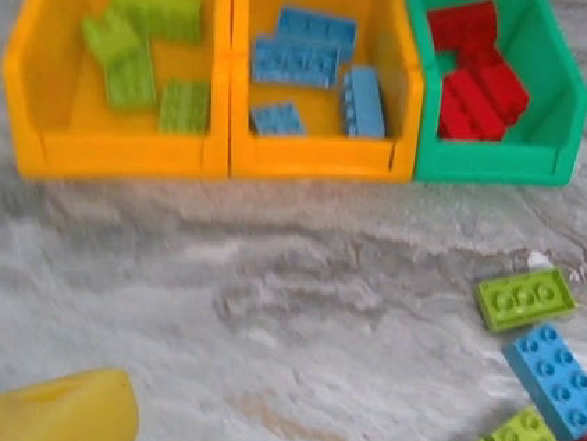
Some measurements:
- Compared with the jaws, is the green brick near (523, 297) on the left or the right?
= right
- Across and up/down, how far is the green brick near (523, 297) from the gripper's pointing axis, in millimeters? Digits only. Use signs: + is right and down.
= 97, 148
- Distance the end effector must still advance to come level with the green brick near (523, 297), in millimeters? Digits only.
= 234
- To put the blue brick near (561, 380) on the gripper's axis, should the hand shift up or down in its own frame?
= down
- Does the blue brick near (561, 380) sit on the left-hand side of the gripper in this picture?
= no
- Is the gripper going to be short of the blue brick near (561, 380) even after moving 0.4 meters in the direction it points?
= no
